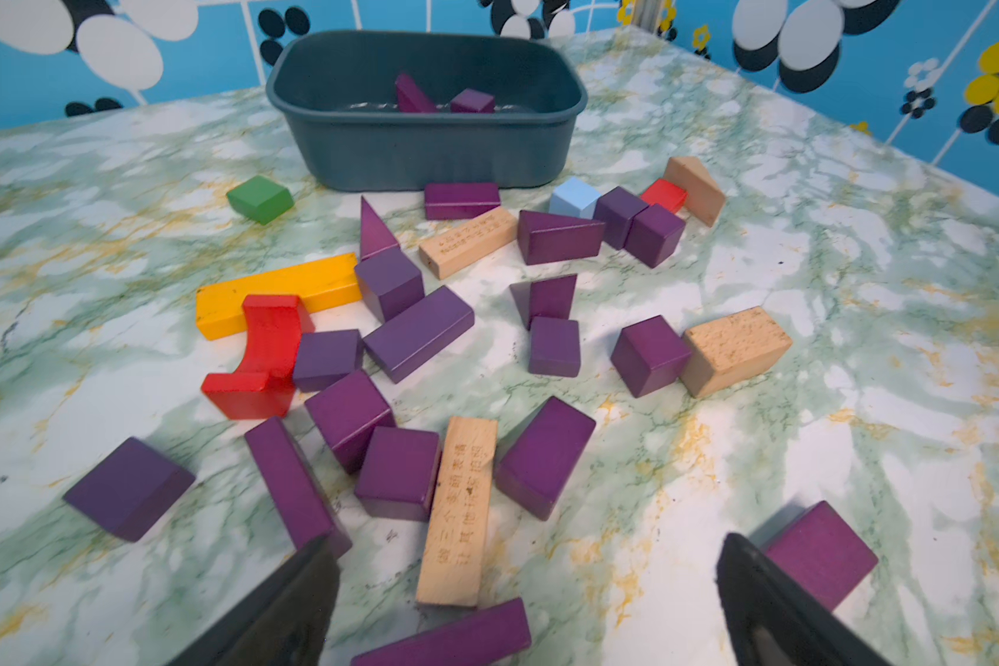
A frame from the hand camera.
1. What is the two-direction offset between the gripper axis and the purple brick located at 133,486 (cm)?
Go 16.5cm to the left and 4.4cm down.
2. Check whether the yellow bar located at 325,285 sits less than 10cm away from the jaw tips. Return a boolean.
False
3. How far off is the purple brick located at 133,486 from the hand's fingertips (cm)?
Something like 18.2cm.
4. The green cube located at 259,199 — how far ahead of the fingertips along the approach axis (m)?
Approximately 0.238m.
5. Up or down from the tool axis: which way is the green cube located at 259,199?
The gripper should go up.
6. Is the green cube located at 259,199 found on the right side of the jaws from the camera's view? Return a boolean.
False
